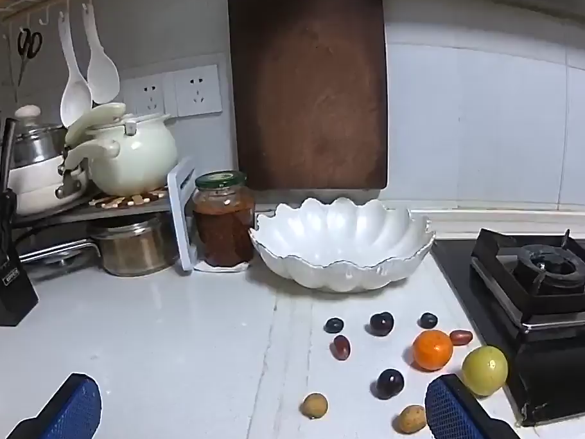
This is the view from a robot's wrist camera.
Which way should a virtual pan shift the view, right or left, so that the stove @ x=550, y=376 drifts toward the edge?
left
Rebuilding this photo as paper cutout layers, should the jar @ x=222, y=202 be placed behind the stove @ x=550, y=376?
yes
After rotating this photo by 360 degrees, is the yellow-green fruit @ x=486, y=367 to the right or left of the jar @ x=222, y=202?
right
If both sat the same distance from one lamp, which of the cutting board @ x=307, y=54 or the jar @ x=222, y=202 would cast the larger shadow?
the cutting board
Scanning the image from left to right, is the yellow-green fruit @ x=486, y=367 passed before the jar @ x=222, y=202?
no
